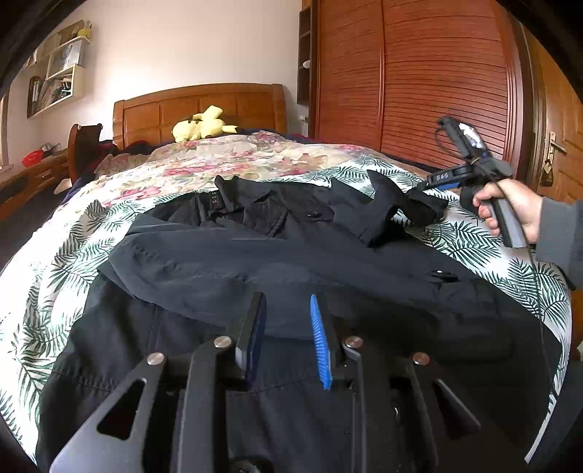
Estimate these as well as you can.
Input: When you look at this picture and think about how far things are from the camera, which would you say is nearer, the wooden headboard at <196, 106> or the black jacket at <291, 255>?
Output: the black jacket
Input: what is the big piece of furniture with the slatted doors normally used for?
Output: it's normally used for storing clothes and other belongings.
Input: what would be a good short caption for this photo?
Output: dark clothing spread on a bed
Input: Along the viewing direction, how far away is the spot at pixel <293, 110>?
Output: 178.4cm
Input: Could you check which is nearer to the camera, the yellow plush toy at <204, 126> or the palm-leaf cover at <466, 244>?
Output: the palm-leaf cover
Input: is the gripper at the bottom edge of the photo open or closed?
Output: it's open, with a gap between its two fingers.
